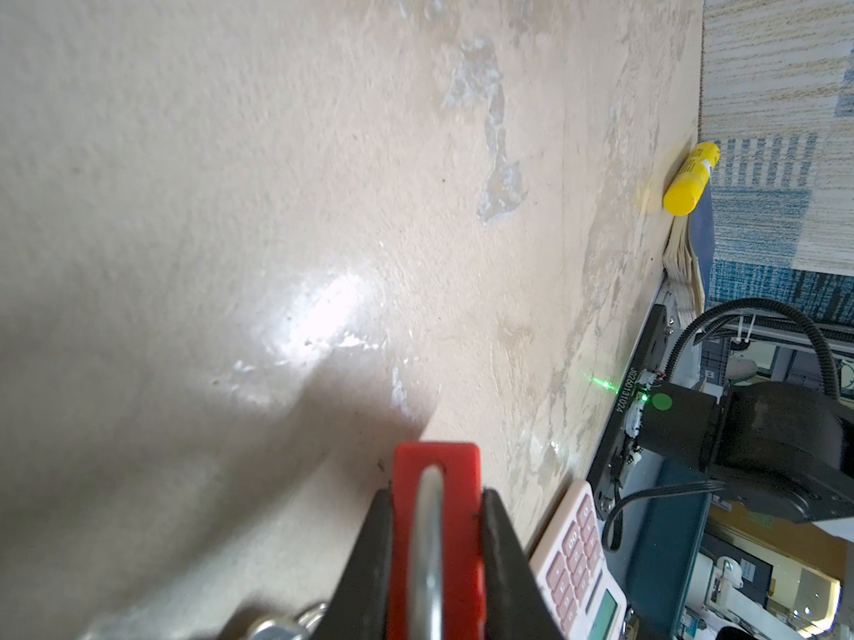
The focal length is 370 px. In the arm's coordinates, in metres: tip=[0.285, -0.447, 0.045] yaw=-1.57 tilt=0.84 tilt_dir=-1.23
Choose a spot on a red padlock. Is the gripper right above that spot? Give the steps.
Red padlock: pixel (461, 496)
Going straight down, the gripper lands at: (368, 461)
Offset right in the picture ≈ -0.002 m
Offset up in the picture ≈ 0.011 m, after correcting for the viewing angle (in raw pixels, the point is below the landing spot)
Picture right, in the arm's axes = (cos(yaw), sin(yaw)) = (cos(-1.57), sin(-1.57)) = (0.001, -1.000)
Picture up, in the arm's axes = (-sin(yaw), cos(yaw)) = (1.000, 0.001)
Move = offset right × picture right + offset up × picture up = -0.002 × (0.001, -1.000) + 0.011 × (1.000, 0.001) = (0.011, 0.002) m
New position = tip + move = (0.285, -0.447) + (0.011, 0.002) = (0.296, -0.445) m
Length of the move = √(0.011² + 0.002²) = 0.011 m
Lined up (within 0.02 m)? 0.011 < 0.02, so yes
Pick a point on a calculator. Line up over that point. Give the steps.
Calculator: pixel (570, 557)
Going straight down, the gripper lands at: (368, 461)
Offset right in the picture ≈ 0.151 m
Offset up in the picture ≈ -0.140 m
Picture right, in the arm's axes = (cos(yaw), sin(yaw)) = (cos(-1.57), sin(-1.57)) = (0.001, -1.000)
Picture up, in the arm's axes = (-sin(yaw), cos(yaw)) = (1.000, 0.001)
Move = offset right × picture right + offset up × picture up = 0.151 × (0.001, -1.000) + (-0.140) × (1.000, 0.001) = (-0.140, -0.151) m
New position = tip + move = (0.285, -0.447) + (-0.140, -0.151) = (0.145, -0.598) m
Length of the move = √((-0.140)² + (-0.151)²) = 0.206 m
Lined up before moving (within 0.02 m)? 0.206 ≥ 0.02, so no
